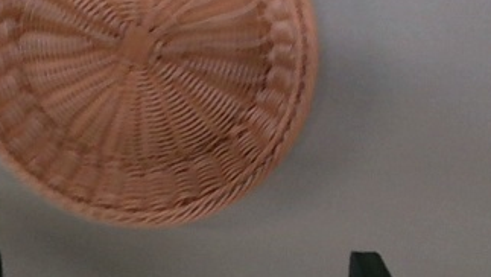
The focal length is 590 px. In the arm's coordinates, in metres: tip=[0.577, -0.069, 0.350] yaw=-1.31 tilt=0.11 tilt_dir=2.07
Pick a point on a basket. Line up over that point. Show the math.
Basket: pixel (137, 47)
Where the gripper would land: (249, 57)
Offset right in the image ≈ -0.094 m
Offset up in the image ≈ 0.008 m
Image right, in the arm's axes = (cos(yaw), sin(yaw)) = (cos(-1.31), sin(-1.31)) = (0.258, -0.966)
Image up, in the arm's axes = (-sin(yaw), cos(yaw)) = (0.966, 0.258)
Move = offset right × image right + offset up × image up = -0.094 × (0.258, -0.966) + 0.008 × (0.966, 0.258) = (-0.017, 0.093) m
Target = tip + move = (0.577, -0.069) + (-0.017, 0.093) = (0.560, 0.024) m
Distance to move = √((-0.017)² + 0.093²) = 0.095 m
Lined up before the move (within 0.02 m)? 0.095 ≥ 0.02, so no
